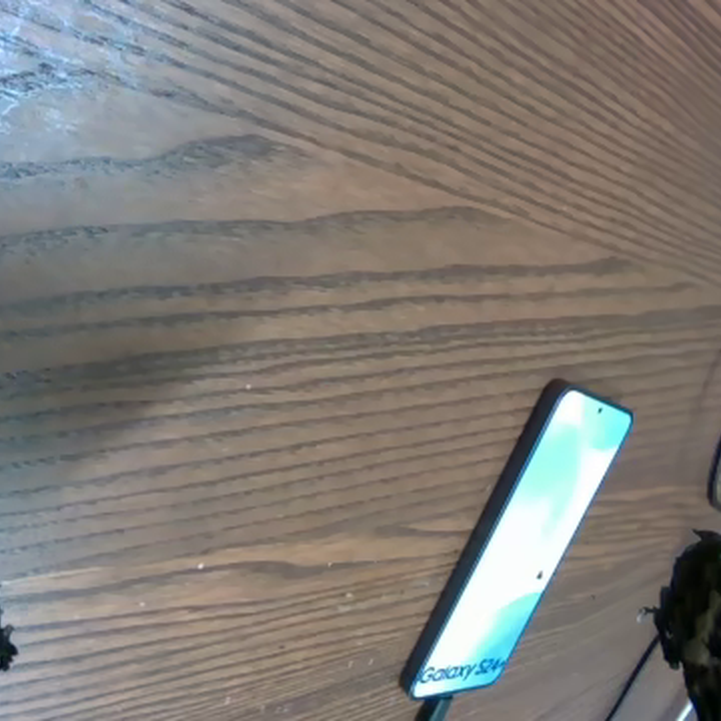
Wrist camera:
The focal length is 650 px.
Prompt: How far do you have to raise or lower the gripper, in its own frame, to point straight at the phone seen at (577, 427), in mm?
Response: down 77

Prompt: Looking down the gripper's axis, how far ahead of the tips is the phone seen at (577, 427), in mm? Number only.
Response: 171

